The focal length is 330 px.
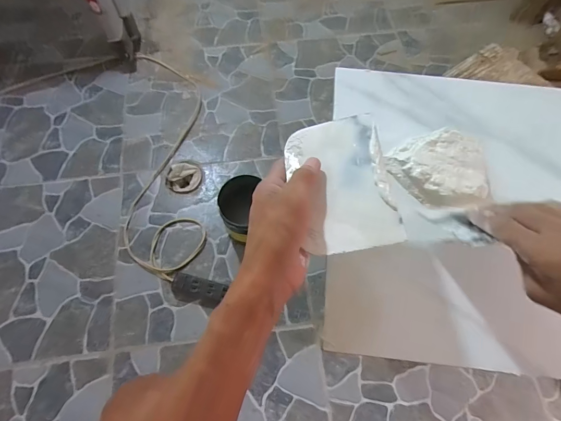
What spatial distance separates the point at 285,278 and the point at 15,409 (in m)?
0.612

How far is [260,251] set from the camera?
26.4 centimetres

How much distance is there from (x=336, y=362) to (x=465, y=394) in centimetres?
23.7

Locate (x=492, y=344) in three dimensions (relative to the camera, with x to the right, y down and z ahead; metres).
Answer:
(0.218, 0.137, 0.348)

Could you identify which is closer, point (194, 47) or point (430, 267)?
point (430, 267)

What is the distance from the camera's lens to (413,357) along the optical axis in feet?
1.152

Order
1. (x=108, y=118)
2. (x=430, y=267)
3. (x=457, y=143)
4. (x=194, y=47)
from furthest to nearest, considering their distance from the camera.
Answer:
(x=194, y=47) > (x=108, y=118) > (x=457, y=143) > (x=430, y=267)

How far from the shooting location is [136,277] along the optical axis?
0.670m

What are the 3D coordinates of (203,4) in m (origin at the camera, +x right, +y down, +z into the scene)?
(-0.243, -0.644, 1.019)

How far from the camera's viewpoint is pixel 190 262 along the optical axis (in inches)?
27.28

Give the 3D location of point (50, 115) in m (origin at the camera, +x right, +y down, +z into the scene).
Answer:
(-0.603, -0.249, 0.849)

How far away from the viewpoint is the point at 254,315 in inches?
10.01

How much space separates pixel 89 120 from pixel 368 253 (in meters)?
0.803

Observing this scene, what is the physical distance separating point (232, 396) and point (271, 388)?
16.10 inches

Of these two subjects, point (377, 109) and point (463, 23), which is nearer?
point (377, 109)

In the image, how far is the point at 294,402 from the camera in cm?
60.3

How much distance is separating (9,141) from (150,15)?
1.791ft

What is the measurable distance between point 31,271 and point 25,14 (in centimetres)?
93.8

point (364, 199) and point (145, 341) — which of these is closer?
point (364, 199)

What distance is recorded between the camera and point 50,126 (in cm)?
82.8

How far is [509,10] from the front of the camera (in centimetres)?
95.6

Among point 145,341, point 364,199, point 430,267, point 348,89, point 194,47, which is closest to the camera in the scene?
point 364,199

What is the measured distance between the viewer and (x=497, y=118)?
1.513 feet
